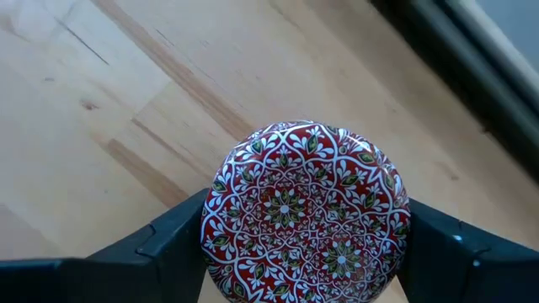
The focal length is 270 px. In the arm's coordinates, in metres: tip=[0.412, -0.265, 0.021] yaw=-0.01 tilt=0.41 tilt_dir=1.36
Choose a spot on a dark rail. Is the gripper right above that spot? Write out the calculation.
Dark rail: pixel (480, 58)
Where the gripper would land: (300, 197)
Error right in the image ≈ 0.093 m
Error up in the image ≈ 0.066 m
Image right, in the arm's axes = (cos(yaw), sin(yaw)) = (cos(-0.01), sin(-0.01)) = (1.000, -0.010)
Image up, in the arm's axes = (-sin(yaw), cos(yaw)) = (0.010, 1.000)
Move = error right * image right + error up * image up = 0.093 * (1.000, -0.010) + 0.066 * (0.010, 1.000) = (0.094, 0.065) m
New position = tip + move = (0.412, -0.265) + (0.094, 0.065) = (0.506, -0.200) m
Distance to move = sqrt(0.094^2 + 0.065^2) = 0.114 m
Lined up (within 0.02 m)? 0.114 >= 0.02, so no
